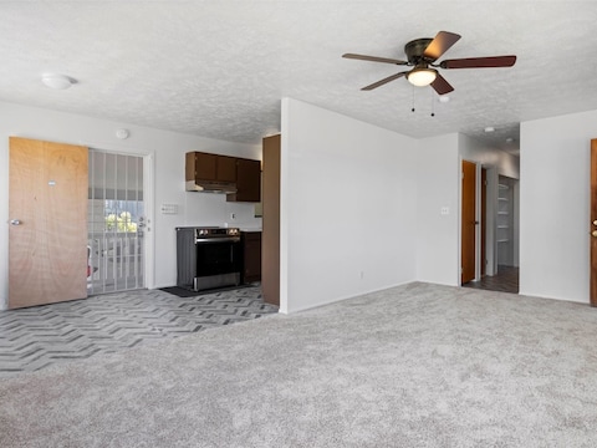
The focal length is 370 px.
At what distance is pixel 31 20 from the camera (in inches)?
109

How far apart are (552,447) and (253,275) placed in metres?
5.27

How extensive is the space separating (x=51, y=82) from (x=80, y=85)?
11.6 inches

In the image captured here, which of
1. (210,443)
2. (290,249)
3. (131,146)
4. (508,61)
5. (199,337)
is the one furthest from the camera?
(131,146)

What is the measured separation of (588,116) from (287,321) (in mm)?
4749

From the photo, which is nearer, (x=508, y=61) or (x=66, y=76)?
(x=508, y=61)

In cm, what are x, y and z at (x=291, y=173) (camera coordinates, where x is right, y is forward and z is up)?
(-7, 438, 60)

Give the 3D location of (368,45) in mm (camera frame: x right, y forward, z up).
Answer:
(586, 3013, 1473)

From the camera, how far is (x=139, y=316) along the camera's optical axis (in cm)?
437

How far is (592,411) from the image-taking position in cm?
206

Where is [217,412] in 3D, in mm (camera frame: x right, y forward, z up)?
(-466, 2156, -1091)

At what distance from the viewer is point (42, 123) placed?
505 centimetres

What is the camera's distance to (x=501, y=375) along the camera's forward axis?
2554 mm

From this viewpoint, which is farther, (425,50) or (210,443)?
(425,50)

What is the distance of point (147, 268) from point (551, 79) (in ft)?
19.8

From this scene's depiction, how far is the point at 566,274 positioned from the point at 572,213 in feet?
2.77

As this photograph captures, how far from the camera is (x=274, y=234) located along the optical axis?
189 inches

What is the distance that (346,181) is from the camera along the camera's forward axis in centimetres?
516

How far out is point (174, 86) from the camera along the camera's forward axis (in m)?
4.09

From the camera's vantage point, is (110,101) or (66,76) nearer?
(66,76)

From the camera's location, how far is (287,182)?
436 centimetres

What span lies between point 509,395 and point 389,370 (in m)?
0.79

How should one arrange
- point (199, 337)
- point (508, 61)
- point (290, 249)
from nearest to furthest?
point (508, 61) < point (199, 337) < point (290, 249)
